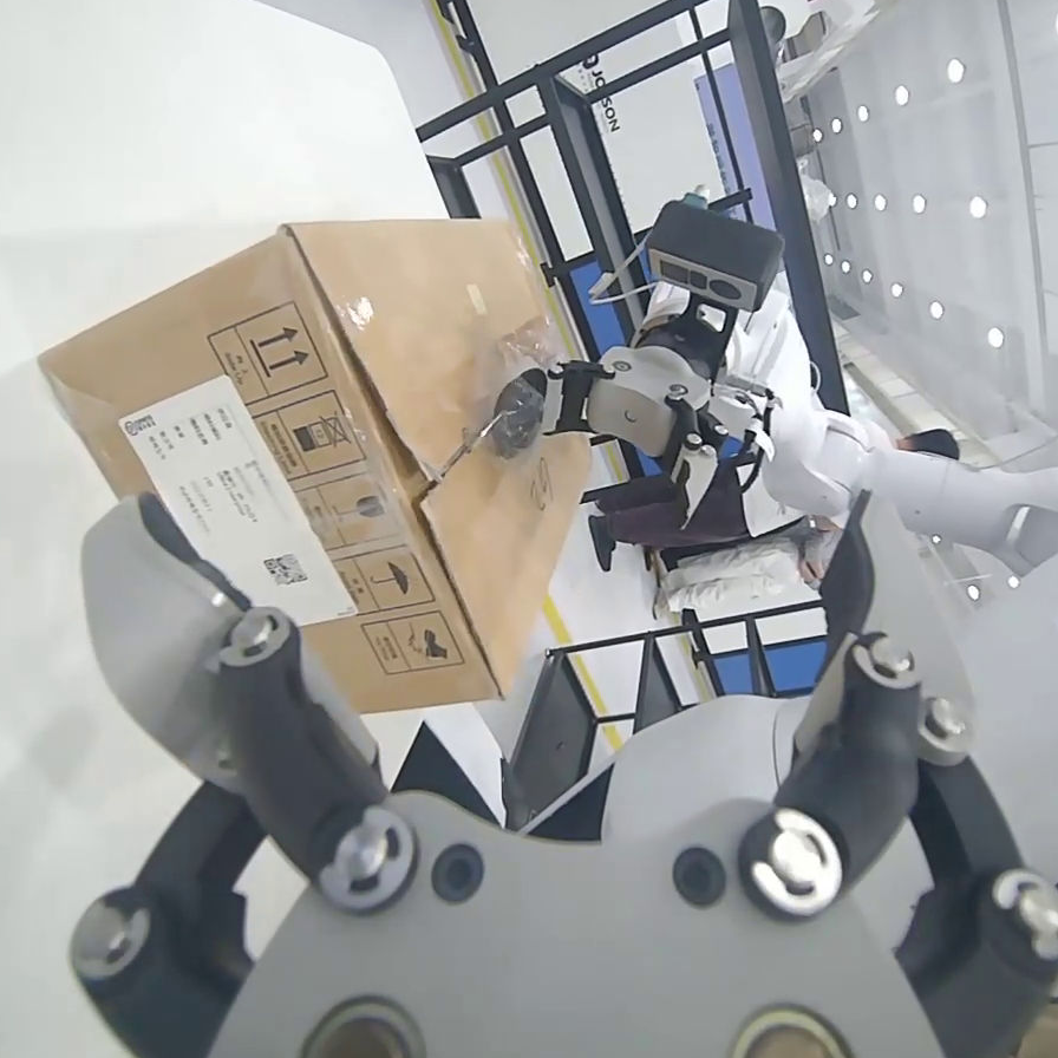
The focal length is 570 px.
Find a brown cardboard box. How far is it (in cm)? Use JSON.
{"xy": [298, 393], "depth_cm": 23.8}
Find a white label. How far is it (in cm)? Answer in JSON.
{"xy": [208, 463], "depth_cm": 26.1}
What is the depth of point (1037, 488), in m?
0.539
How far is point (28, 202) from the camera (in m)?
0.268
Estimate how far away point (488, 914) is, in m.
0.052
